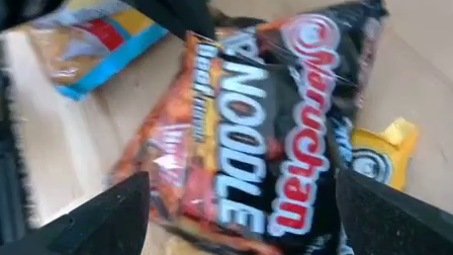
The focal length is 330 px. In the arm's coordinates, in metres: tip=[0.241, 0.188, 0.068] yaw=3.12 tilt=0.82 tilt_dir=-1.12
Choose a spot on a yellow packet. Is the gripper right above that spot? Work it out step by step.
Yellow packet: at (374, 151)
Going straight down, the gripper lands at: (263, 194)
Gap right in the picture ≈ 0.042 m
Gap up in the picture ≈ 0.024 m
Picture right, in the arm's axes = (cos(yaw), sin(yaw)) = (cos(3.12), sin(3.12)) = (-1.000, 0.022)
Picture up, in the arm's axes = (-sin(yaw), cos(yaw)) = (-0.022, -1.000)
Move = gap right × picture right + gap up × picture up = 0.042 × (-1.000, 0.022) + 0.024 × (-0.022, -1.000) = (-0.043, -0.023) m
Goal = tip + move = (0.241, 0.188) + (-0.043, -0.023) = (0.198, 0.165) m
Length of the move = √((-0.043)² + (-0.023)²) = 0.049 m
Lined up (within 0.02 m)? 0.049 ≥ 0.02, so no
